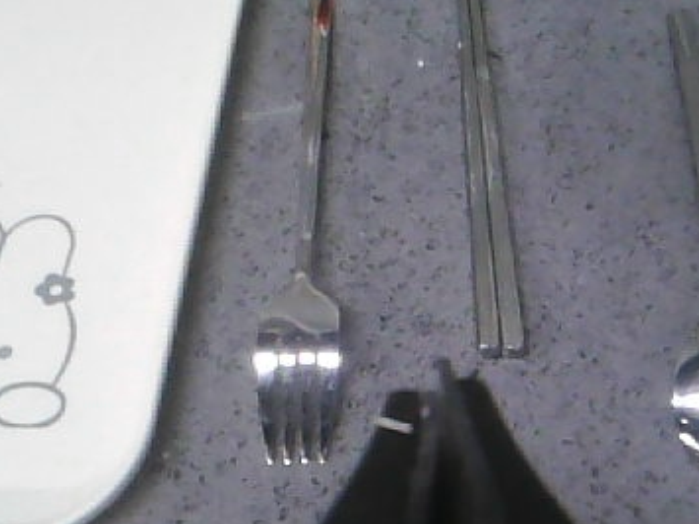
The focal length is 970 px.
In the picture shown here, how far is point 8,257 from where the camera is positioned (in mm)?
317

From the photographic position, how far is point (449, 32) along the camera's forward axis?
361 millimetres

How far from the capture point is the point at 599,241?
30.9 centimetres

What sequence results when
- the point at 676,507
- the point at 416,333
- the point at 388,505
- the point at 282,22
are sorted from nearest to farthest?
the point at 388,505, the point at 676,507, the point at 416,333, the point at 282,22

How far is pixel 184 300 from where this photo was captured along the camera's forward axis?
0.307m

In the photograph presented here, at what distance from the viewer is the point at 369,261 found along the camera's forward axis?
310 mm

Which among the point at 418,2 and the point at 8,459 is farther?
the point at 418,2

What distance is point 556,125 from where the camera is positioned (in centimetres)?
33.5

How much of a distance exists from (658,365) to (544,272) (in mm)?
45

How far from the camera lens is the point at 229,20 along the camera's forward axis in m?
0.351

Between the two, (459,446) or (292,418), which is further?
(292,418)

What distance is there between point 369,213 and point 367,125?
0.038 meters

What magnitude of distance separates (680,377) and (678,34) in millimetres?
140

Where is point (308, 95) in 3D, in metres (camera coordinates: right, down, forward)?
(-0.015, -0.060, 0.347)

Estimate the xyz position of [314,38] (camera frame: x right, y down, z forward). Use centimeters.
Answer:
(-1.3, -8.4, 36.0)

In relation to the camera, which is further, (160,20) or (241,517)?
(160,20)

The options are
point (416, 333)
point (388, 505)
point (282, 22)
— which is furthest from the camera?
point (282, 22)

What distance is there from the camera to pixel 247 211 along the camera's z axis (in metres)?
0.322

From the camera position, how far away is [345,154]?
1.092 feet

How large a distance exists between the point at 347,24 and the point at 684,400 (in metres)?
0.185

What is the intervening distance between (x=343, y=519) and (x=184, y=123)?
0.272 meters

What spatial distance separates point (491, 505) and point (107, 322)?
9.18 inches

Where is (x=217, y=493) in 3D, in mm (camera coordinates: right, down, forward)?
(-36, 63, 274)
